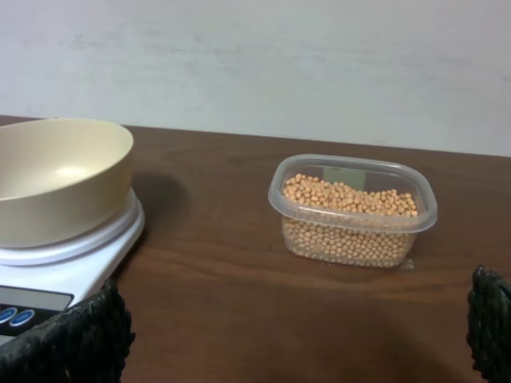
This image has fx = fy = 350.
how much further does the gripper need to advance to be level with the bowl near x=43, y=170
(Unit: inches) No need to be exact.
11 in
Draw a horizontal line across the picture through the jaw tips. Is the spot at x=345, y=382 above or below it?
below
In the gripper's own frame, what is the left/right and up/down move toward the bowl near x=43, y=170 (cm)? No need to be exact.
27 cm left / 6 cm down
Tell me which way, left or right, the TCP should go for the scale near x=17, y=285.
left
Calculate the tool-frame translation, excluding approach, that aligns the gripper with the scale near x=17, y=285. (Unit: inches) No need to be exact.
9 in left / 5 in down
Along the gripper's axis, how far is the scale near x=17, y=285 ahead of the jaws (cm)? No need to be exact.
15 cm
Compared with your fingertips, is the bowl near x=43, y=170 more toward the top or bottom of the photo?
top
